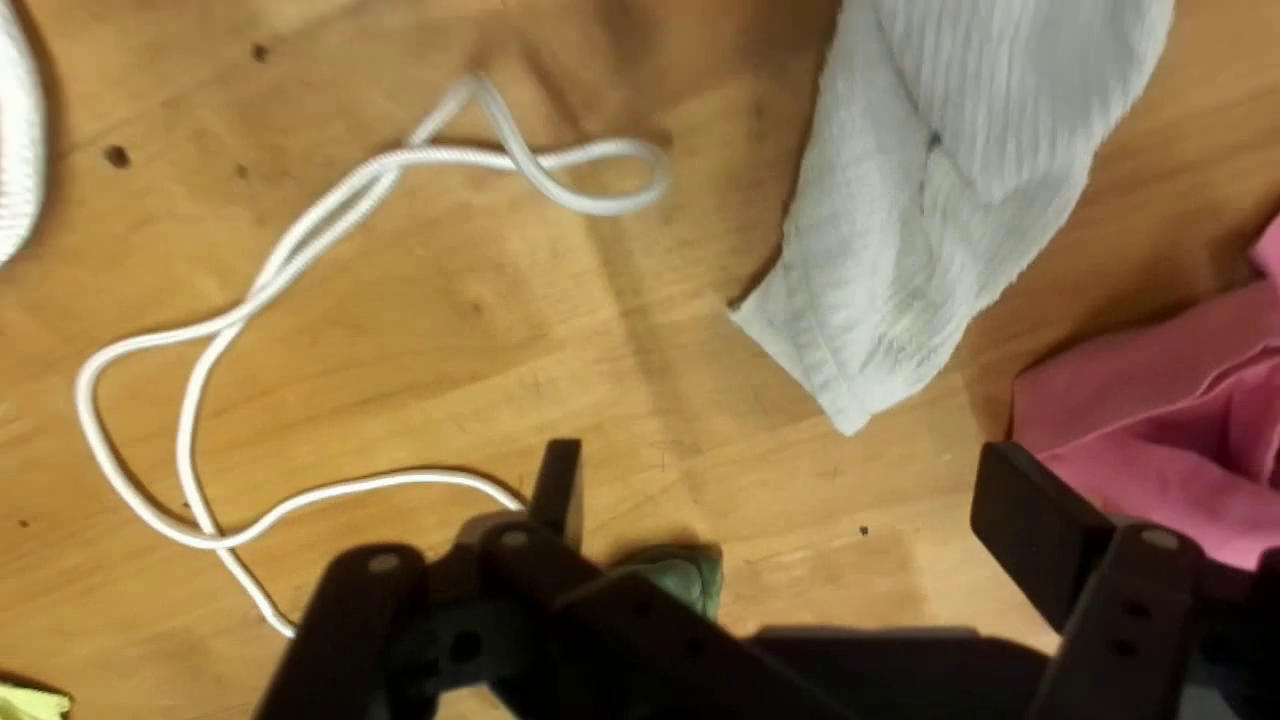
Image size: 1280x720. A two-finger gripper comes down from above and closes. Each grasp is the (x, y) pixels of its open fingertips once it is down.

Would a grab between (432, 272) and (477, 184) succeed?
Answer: No

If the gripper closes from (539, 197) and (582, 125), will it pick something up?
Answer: Yes

